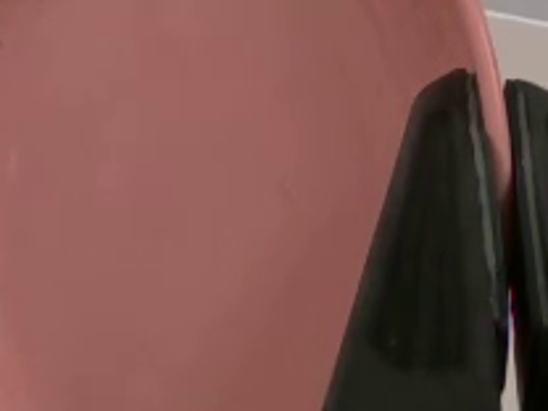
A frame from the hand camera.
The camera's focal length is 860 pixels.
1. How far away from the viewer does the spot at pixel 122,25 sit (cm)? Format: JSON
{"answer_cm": 19.7}
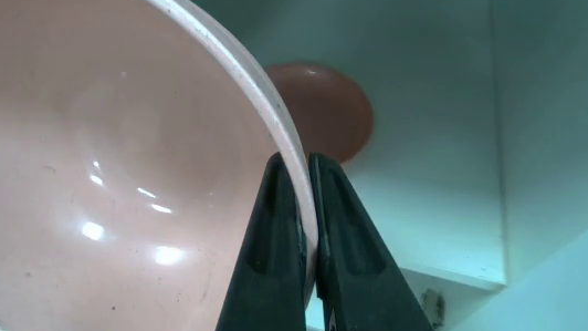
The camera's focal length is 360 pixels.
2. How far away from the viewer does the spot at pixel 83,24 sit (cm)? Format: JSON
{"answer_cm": 12.8}
